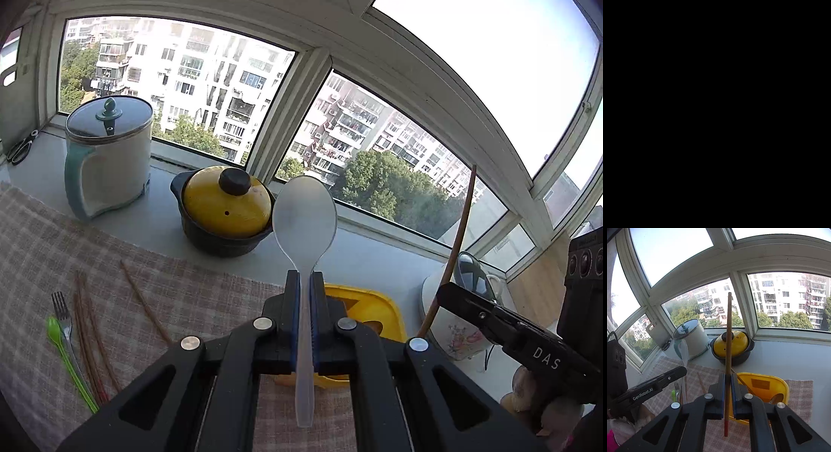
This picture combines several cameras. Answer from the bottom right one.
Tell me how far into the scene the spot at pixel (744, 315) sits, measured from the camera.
Depth: 0.465 metres.
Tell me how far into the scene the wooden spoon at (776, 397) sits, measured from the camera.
Depth: 0.193 metres.
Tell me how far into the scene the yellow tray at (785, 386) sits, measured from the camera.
Depth: 0.172 metres.
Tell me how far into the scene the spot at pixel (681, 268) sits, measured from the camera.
Depth: 0.394 metres.
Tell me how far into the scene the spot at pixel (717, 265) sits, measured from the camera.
Depth: 0.327 metres.
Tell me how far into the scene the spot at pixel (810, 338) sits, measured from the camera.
Depth: 0.360 metres.
